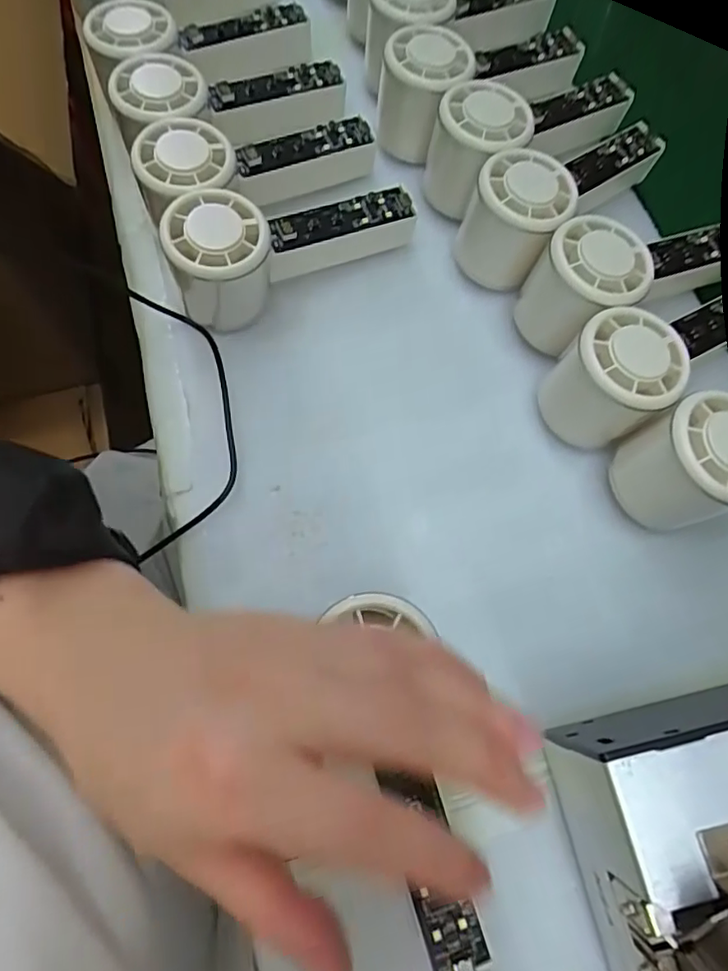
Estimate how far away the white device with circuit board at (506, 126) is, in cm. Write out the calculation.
Edge pixels: (426, 200), (627, 84)
Actual size ≈ 15.1 cm
Apparent size = √((627 - 426)² + (200 - 84)²) = 232 px
Focal length ≈ 580 px
Distance = focal length · actual size / apparent size = 580 · 15.1 / 232 = 37.8 cm
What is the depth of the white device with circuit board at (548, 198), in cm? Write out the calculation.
Edge pixels: (465, 276), (641, 122)
Actual size ≈ 14.3 cm
Apparent size = √((641 - 465)² + (276 - 122)²) = 234 px
Distance = focal length · actual size / apparent size = 580 · 14.3 / 234 = 35.4 cm
